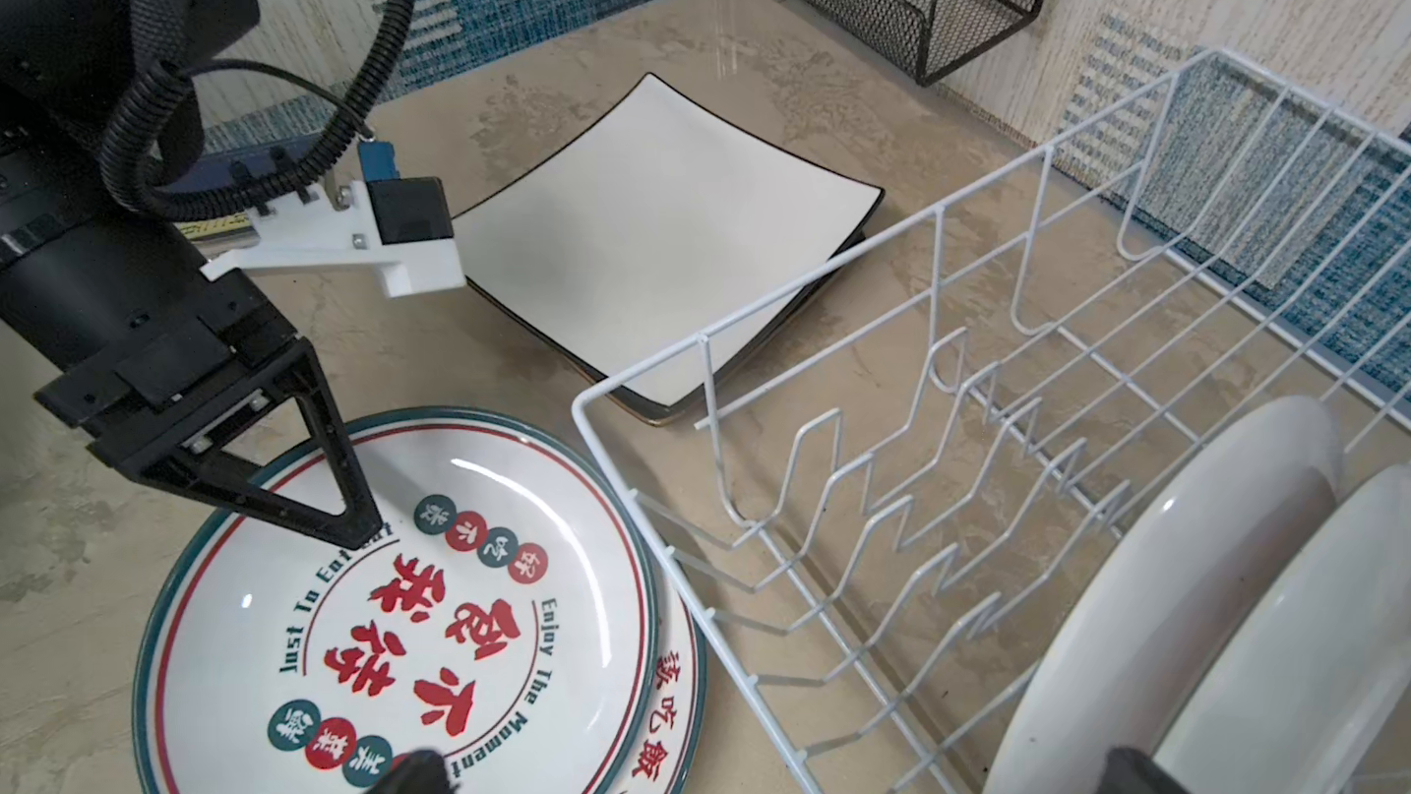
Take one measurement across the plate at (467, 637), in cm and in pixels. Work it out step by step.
Real span ≈ 20.8 cm
Edge pixels: (145, 640), (653, 675)
Apparent span = sqrt((653 - 145)^2 + (675 - 640)^2) = 509 px
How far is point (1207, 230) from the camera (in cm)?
49.2
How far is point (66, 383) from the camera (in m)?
0.20
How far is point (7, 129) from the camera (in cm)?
20.4
